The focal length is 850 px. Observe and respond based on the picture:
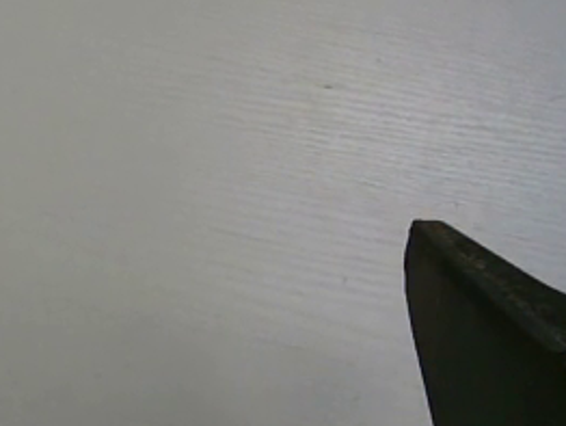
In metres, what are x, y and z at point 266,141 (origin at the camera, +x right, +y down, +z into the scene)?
(-0.008, -0.032, 0.377)

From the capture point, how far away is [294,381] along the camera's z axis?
0.359 metres

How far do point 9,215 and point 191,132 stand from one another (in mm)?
90

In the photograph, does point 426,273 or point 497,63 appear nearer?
point 426,273

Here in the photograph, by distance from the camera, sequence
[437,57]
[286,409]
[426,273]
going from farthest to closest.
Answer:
[437,57], [286,409], [426,273]

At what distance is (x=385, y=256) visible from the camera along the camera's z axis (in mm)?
367

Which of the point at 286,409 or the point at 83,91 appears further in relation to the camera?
the point at 83,91

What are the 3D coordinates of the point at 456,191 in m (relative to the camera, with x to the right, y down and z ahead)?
(0.073, -0.010, 0.371)

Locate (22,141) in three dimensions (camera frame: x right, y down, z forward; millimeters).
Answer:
(-120, -33, 380)

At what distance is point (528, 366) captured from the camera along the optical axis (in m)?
0.098

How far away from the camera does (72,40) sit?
15.27 inches

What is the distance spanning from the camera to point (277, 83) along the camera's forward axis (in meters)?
0.381

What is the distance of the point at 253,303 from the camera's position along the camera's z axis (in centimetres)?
36.5

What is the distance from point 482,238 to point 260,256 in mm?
93

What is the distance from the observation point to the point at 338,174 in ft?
1.225

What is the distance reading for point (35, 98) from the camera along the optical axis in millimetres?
384

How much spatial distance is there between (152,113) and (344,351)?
0.438 feet

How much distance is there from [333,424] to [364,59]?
0.157 meters

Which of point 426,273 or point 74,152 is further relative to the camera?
point 74,152

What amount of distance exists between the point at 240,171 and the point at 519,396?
0.918ft

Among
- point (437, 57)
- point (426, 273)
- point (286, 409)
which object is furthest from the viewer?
point (437, 57)

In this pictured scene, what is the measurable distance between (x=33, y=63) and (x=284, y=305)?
0.161m

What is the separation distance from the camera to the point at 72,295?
36.8cm
